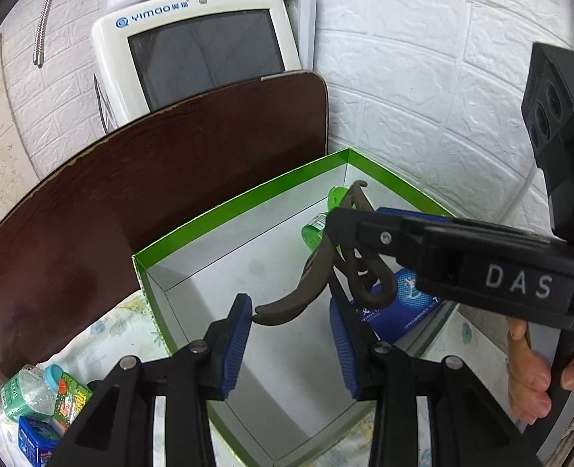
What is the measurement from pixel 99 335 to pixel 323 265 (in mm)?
242

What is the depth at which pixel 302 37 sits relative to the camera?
0.220m

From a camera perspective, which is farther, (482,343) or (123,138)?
(482,343)

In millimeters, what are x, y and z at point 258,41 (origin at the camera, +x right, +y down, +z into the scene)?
(-33, -205, 201)

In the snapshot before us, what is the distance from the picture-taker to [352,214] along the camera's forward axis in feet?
0.350

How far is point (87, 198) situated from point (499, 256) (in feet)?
0.733

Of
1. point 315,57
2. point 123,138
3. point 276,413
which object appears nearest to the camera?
point 123,138

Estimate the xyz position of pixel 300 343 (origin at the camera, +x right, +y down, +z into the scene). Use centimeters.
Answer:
(1.1, 9.5, 19.6)

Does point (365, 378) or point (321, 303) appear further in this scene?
point (321, 303)

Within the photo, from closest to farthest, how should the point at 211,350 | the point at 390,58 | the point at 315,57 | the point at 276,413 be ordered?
the point at 211,350, the point at 276,413, the point at 390,58, the point at 315,57

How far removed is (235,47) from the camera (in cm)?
19.0

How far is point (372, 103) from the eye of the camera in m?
0.235

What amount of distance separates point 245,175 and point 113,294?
0.593ft

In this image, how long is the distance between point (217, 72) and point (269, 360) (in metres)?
0.268

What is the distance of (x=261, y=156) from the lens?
237 millimetres

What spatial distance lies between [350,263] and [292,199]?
157 millimetres

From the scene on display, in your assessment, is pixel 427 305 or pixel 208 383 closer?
pixel 208 383

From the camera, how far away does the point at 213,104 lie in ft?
0.556

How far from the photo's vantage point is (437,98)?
0.174 metres

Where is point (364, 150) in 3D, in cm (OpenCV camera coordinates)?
(9.7, -10.4, 28.3)

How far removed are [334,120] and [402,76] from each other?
0.117 m

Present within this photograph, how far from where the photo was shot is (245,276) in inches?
9.55

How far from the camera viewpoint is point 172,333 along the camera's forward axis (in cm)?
16.4
